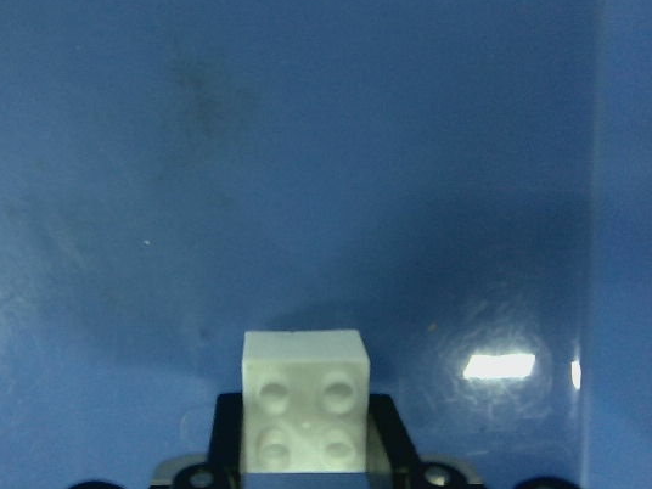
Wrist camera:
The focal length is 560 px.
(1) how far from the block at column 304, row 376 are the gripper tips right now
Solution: Measured at the fingertips, my distance to the block at column 304, row 376 is 26 mm.
